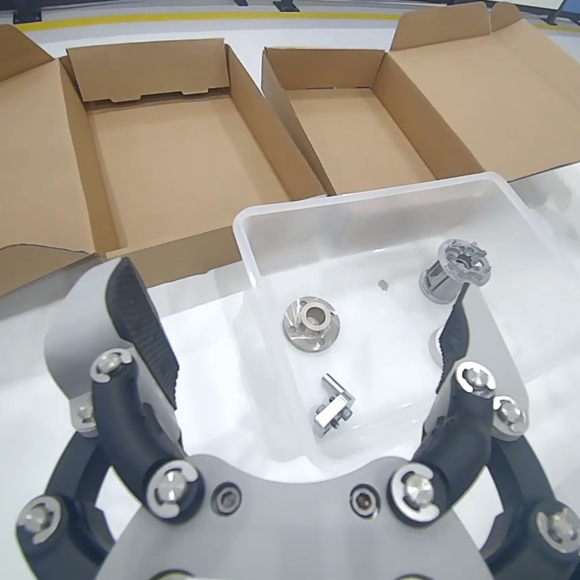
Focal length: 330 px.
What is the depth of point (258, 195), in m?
0.407
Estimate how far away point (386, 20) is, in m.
2.027
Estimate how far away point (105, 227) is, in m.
0.320
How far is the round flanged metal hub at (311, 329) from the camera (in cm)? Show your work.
Physical size ≈ 5.4 cm
Edge pixels: (311, 296), (311, 352)
Size in the image = 352 - 296 = 56 px
Depth = focal length × physical size / size in the image = 330 × 5.4 / 56 = 31.8 cm
